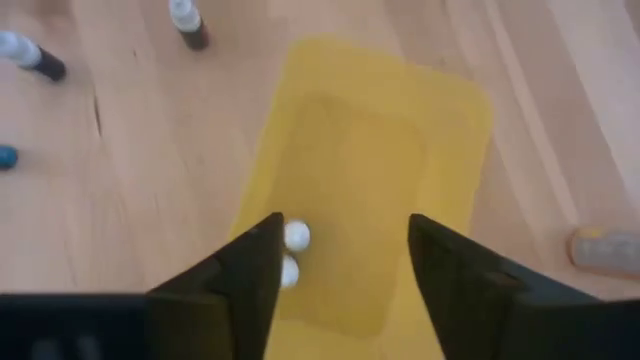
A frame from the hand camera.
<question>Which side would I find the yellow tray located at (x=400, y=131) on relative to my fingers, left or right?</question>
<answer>right</answer>
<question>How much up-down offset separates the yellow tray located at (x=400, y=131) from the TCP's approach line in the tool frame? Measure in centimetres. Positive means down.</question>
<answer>-0.4</answer>
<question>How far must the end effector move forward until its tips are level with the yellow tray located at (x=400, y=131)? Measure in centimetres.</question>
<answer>15.1</answer>
